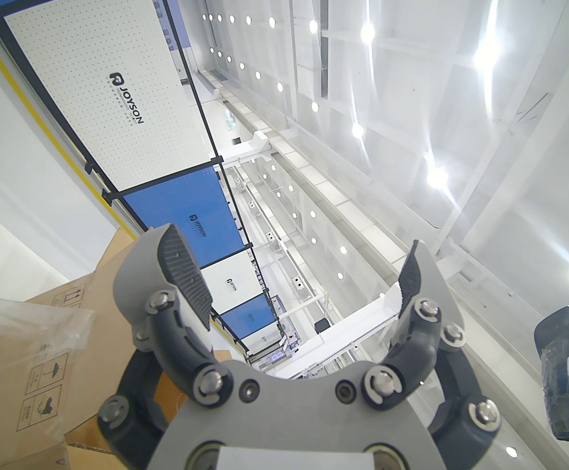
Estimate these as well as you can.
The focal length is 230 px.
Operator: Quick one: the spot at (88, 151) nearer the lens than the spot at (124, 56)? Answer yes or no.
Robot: No
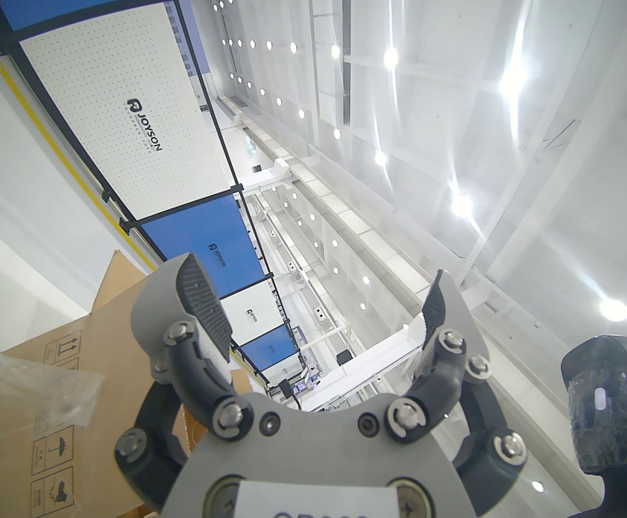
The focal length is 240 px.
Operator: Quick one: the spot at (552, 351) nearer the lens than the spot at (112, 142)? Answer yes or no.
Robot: No
